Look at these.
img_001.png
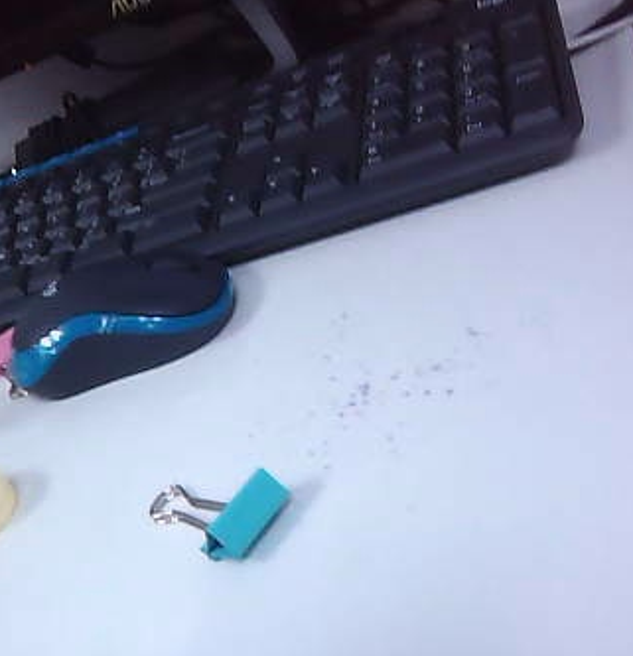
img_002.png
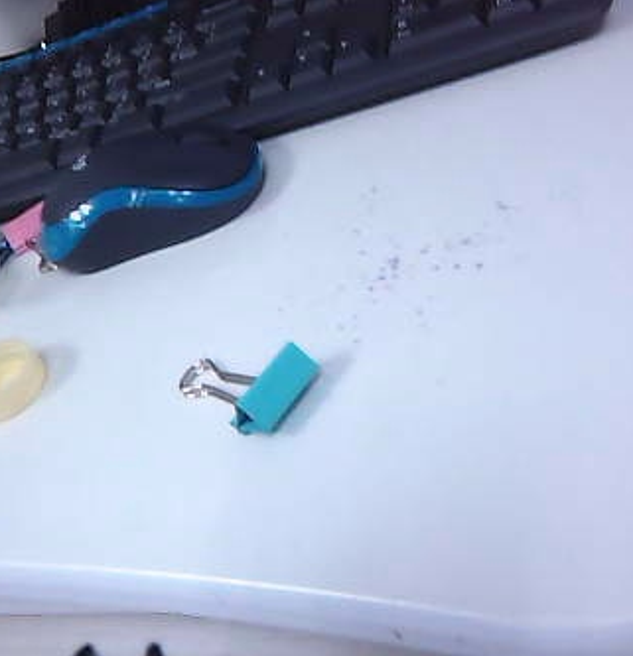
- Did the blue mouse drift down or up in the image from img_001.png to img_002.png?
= up
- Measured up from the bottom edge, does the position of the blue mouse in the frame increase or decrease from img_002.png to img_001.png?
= decrease
